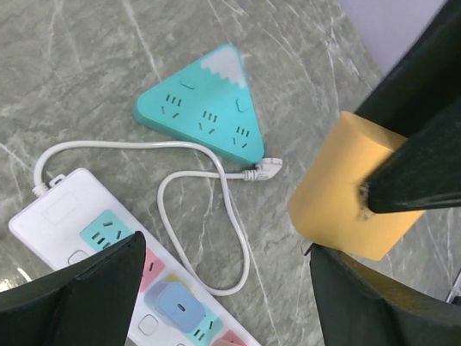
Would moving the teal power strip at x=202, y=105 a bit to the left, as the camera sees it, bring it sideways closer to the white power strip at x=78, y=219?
Yes.
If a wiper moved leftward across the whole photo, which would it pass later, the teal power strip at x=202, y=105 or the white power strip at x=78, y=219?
The white power strip.
